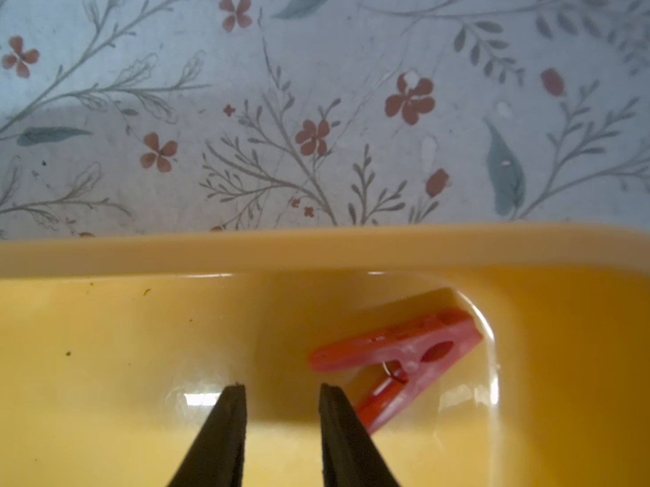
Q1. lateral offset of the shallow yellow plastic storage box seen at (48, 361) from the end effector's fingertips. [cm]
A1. The horizontal offset in the image from the tool tip to the shallow yellow plastic storage box seen at (48, 361) is 9.3 centimeters to the left.

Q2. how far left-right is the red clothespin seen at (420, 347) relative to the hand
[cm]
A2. The arm's lateral step to align the jaws with the red clothespin seen at (420, 347) is 4.7 centimeters to the right.

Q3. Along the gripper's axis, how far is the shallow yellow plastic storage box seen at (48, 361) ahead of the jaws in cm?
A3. The approach-axis offset between the TCP and the shallow yellow plastic storage box seen at (48, 361) is 2.1 centimeters.

